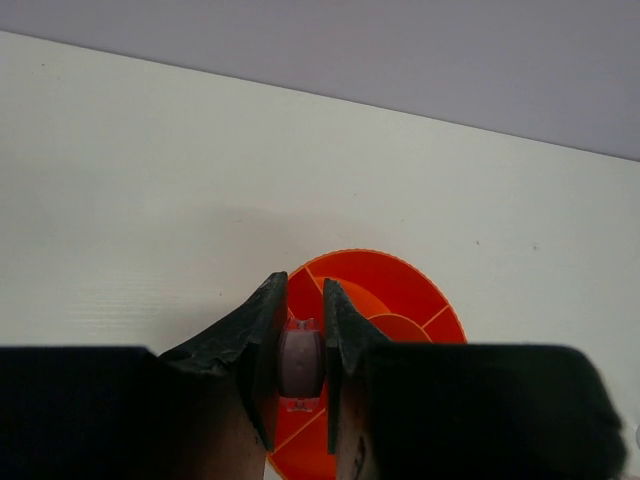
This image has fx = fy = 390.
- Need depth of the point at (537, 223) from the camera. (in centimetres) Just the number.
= 45.8
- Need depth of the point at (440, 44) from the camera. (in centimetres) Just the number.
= 34.6
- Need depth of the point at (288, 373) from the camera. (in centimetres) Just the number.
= 11.0
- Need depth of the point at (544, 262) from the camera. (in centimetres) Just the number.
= 44.3
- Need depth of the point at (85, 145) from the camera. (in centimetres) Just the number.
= 30.4
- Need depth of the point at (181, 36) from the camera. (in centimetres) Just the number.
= 32.3
